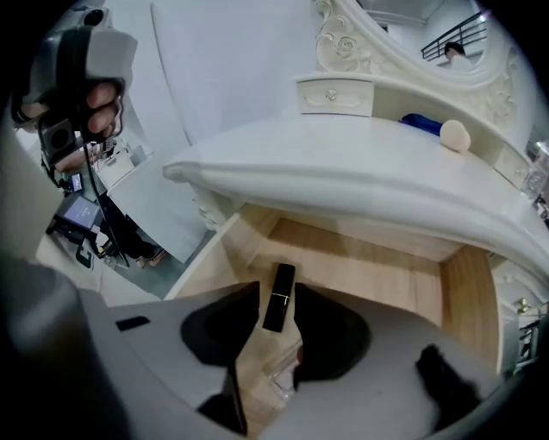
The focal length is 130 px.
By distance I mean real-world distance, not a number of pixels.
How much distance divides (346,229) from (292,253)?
86mm

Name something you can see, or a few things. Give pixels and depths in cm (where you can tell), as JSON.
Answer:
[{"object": "pale sponge", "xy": [454, 134]}, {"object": "black lipstick tube", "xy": [279, 301], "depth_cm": 13.4}, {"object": "open drawer", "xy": [385, 276], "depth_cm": 13.2}]

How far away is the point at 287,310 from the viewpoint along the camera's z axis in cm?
13.3

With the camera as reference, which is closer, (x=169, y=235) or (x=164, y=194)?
(x=164, y=194)

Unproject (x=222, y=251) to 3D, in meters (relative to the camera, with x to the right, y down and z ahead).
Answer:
(-0.053, 0.032, 0.126)

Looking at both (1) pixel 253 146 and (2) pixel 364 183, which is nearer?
(2) pixel 364 183

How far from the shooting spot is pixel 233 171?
0.247ft

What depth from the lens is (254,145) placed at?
0.10 m

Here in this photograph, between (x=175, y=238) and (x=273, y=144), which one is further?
(x=175, y=238)

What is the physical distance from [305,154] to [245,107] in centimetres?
56.4

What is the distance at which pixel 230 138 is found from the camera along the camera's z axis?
0.16 metres

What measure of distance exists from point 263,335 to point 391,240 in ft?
0.67

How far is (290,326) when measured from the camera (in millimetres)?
121

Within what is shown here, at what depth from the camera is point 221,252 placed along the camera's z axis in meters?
0.12

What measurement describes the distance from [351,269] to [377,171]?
0.14 metres

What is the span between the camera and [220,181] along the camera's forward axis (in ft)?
0.27

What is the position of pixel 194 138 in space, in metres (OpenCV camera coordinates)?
(-0.502, -0.509, 0.661)

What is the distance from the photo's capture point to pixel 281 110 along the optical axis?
1.247ft
